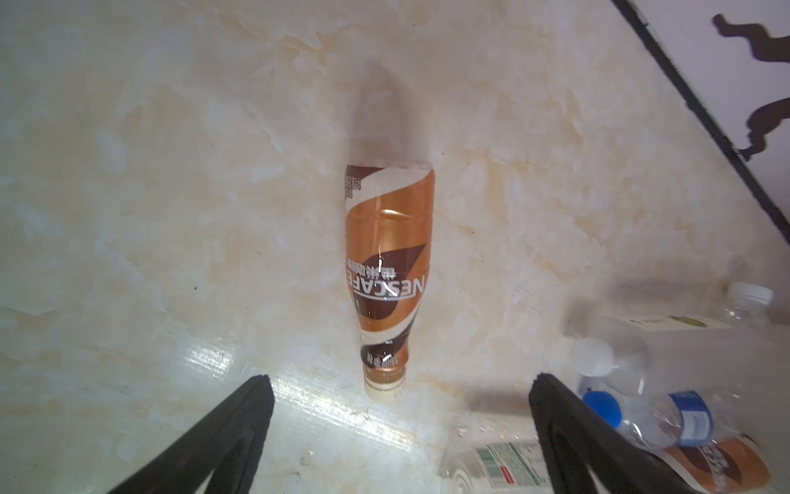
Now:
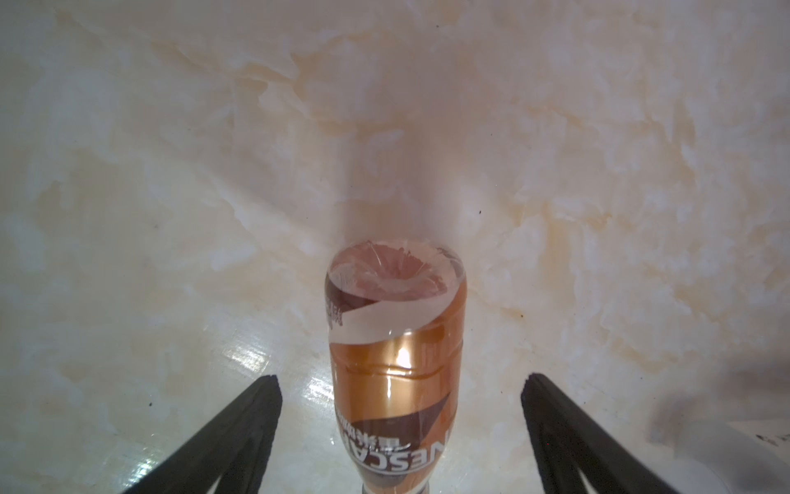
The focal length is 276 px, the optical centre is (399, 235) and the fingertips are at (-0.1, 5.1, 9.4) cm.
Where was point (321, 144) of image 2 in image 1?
[334, 96]
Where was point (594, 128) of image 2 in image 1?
[516, 102]
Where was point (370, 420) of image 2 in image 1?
[375, 256]
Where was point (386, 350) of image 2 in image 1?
[388, 201]
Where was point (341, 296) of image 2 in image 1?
[359, 169]
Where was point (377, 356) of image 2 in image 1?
[382, 205]
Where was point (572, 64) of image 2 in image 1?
[501, 58]
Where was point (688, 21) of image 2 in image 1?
[571, 38]
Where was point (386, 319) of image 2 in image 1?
[390, 178]
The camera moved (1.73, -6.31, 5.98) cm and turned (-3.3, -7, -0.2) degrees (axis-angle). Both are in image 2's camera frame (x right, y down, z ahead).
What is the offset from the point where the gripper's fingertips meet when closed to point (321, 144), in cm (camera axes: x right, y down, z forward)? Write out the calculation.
In image 1: (334, 96)
Lens distortion: small, but non-square pixels can throw off triangulation
Depth: about 13.9 cm
Right of the camera: about -4.0 cm
Down from the camera: about -4.3 cm
Offset = (right, down, depth) - fingertips = (-4.0, -4.3, 13.9) - (-0.1, 5.1, 9.4) = (-3.9, -9.4, 4.5) cm
Between the fingers? no
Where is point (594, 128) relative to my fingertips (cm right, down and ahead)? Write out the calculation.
In image 1: (516, 102)
Lens distortion: small, but non-square pixels can throw off triangulation
Depth: about 15.9 cm
Right of the camera: about 11.3 cm
Down from the camera: about -5.8 cm
Offset = (right, down, depth) - fingertips = (11.3, -5.8, 15.9) - (-0.1, 5.1, 9.4) = (11.4, -10.9, 6.5) cm
Between the fingers? no
